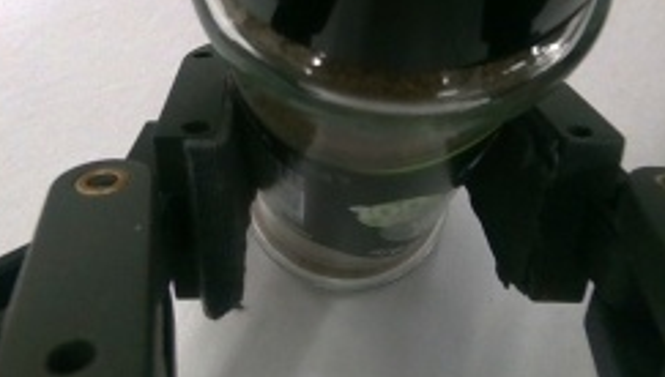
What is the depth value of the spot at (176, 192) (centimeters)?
6.0
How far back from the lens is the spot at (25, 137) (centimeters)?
13.1
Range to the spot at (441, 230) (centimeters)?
12.7
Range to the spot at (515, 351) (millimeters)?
120
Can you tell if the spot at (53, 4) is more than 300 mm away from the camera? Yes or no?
No.
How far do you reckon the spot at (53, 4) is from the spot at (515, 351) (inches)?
5.3
